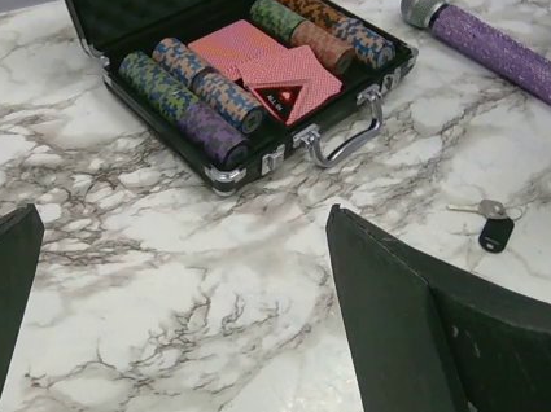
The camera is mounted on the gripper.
How far is it, along the gripper's heading, from the fingertips to the black-tagged key @ column 495, row 232?
A) 15.9 centimetres
B) 4.2 centimetres
C) 8.2 centimetres
Answer: A
distance left right from fingers to the black-tagged key @ column 495, row 232?
A) 27.0 centimetres to the right
B) 27.0 centimetres to the left
Answer: A
